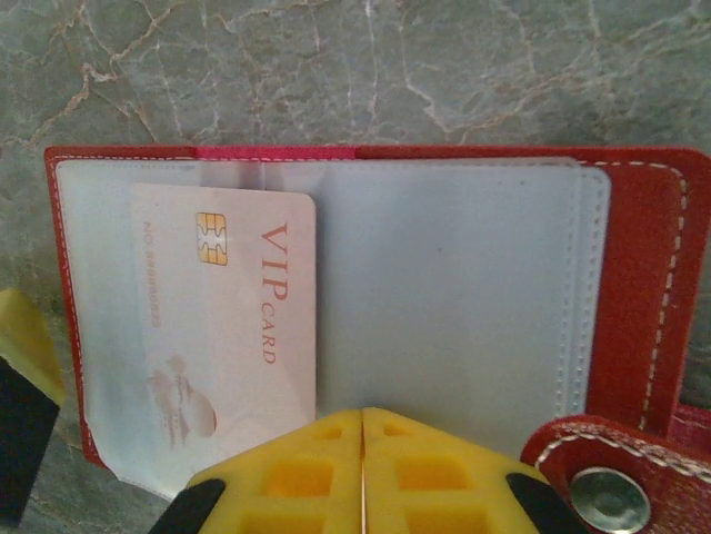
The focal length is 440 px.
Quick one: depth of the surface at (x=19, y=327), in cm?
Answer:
approximately 12.9 cm
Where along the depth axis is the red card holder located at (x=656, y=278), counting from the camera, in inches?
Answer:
approximately 2.7 in
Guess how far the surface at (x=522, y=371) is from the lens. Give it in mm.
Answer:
approximately 82 mm
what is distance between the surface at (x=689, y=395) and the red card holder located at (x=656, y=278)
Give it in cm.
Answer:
approximately 2.1 cm
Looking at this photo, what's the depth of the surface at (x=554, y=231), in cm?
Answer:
approximately 7.5 cm
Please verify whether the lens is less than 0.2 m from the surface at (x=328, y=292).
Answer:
yep
